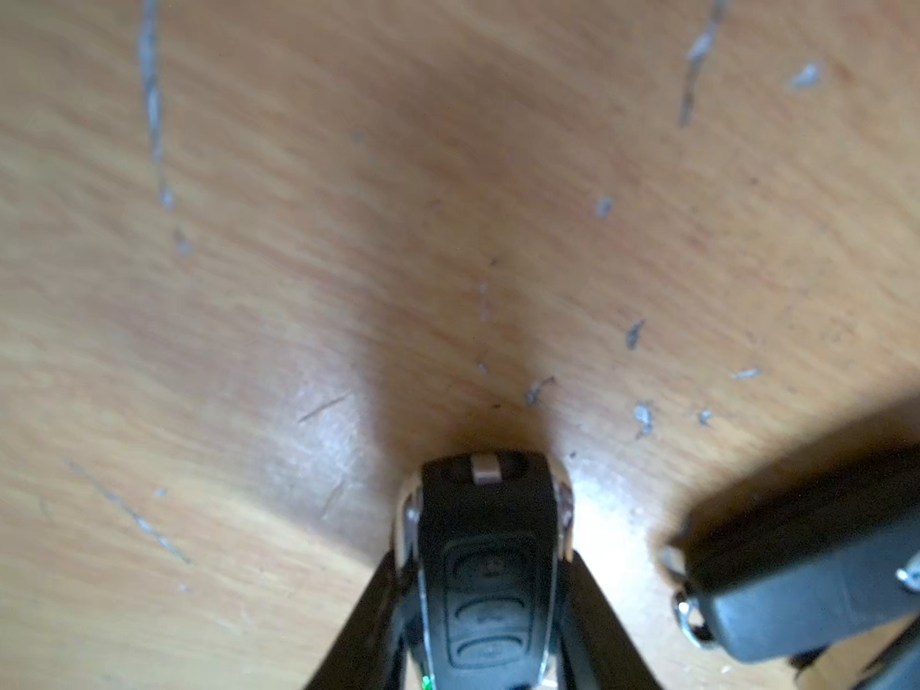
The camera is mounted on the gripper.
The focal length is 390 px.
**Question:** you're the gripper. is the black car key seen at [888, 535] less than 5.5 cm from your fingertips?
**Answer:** No.

